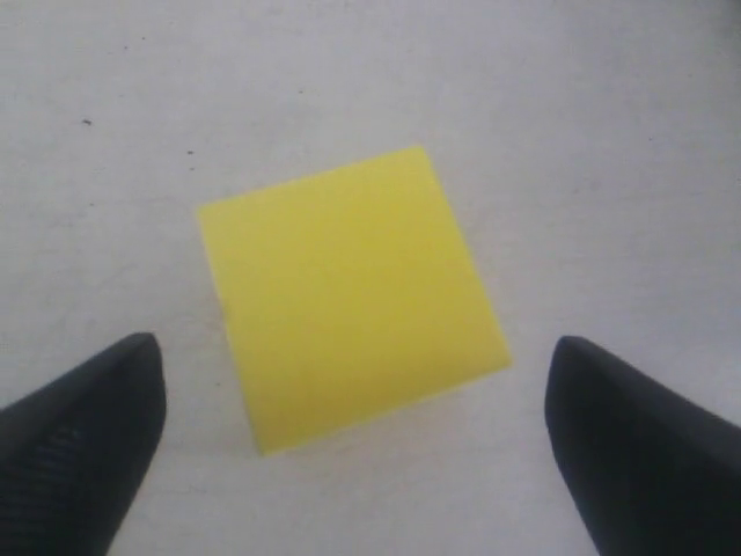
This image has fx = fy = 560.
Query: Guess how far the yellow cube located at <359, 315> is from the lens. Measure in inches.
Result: 5.1
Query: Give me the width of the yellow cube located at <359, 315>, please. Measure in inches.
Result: 2.4
